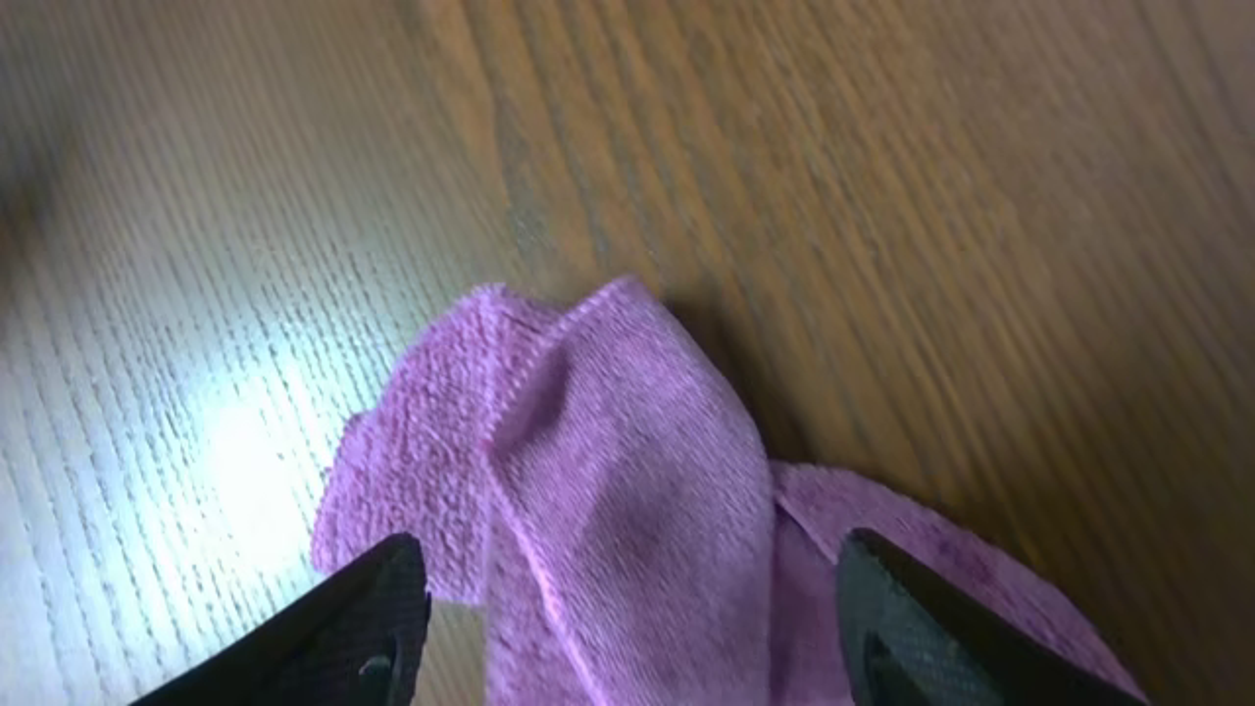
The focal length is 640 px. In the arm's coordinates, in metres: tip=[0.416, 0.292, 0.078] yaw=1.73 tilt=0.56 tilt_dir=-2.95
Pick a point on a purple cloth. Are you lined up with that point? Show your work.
Purple cloth: pixel (555, 448)
Where the gripper would land: (625, 540)
Gap right in the image ≈ -0.015 m
Gap up in the image ≈ 0.020 m
Image right, in the arm's axes = (cos(yaw), sin(yaw)) = (cos(1.73), sin(1.73)) = (-0.159, 0.987)
Image up, in the arm's axes = (-sin(yaw), cos(yaw)) = (-0.987, -0.159)
Move = gap right * image right + gap up * image up = -0.015 * (-0.159, 0.987) + 0.020 * (-0.987, -0.159) = (-0.017, -0.018) m
Goal = tip + move = (0.416, 0.292) + (-0.017, -0.018) = (0.399, 0.274) m
Length of the move = sqrt((-0.017)^2 + (-0.018)^2) = 0.025 m
Lined up (within 0.02 m)? 0.025 >= 0.02, so no
